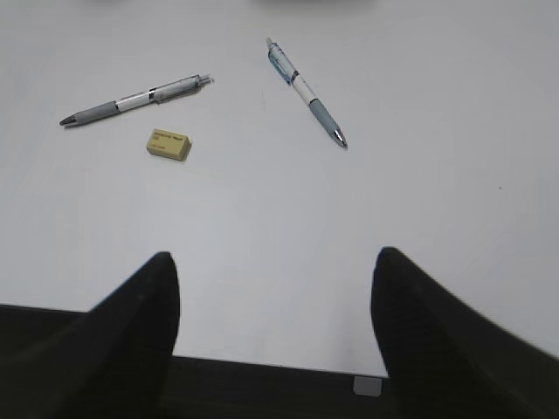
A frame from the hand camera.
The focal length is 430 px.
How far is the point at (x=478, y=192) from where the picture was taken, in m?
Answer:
0.367 meters
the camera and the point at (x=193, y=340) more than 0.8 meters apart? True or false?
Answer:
false
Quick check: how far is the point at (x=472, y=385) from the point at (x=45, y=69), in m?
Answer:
0.481 meters
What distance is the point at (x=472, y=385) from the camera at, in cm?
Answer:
6.6 centimeters
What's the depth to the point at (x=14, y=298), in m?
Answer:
0.337 meters
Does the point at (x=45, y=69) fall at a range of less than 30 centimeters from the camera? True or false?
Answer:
false
